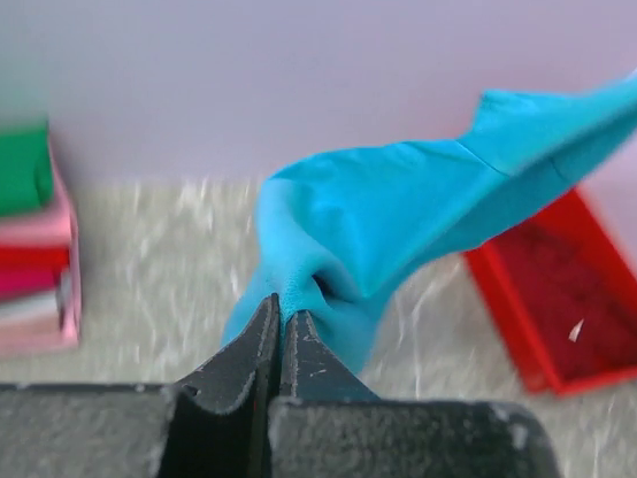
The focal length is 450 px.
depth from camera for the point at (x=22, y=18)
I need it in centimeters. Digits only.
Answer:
46.3
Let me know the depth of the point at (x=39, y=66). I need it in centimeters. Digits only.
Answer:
50.7
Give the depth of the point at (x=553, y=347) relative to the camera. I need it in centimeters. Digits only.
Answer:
71.3
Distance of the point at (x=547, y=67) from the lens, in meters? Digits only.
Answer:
0.720
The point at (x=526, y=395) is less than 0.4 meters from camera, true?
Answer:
No
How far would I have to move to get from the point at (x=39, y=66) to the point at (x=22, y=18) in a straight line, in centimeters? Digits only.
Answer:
5.5
